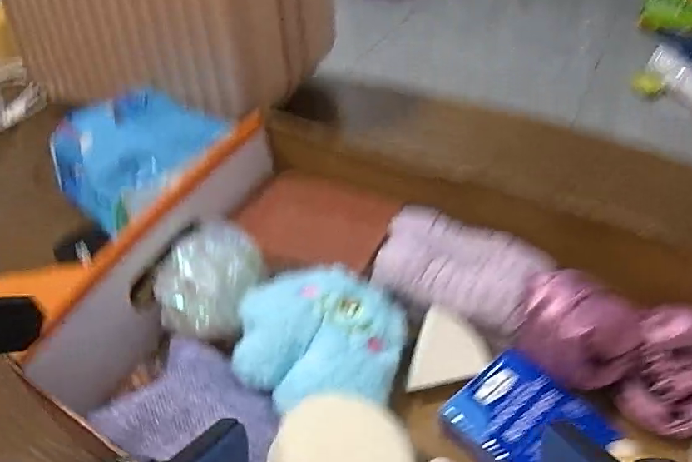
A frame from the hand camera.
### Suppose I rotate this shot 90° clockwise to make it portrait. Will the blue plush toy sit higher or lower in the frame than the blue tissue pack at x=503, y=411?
Higher

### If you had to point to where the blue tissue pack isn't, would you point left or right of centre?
Left

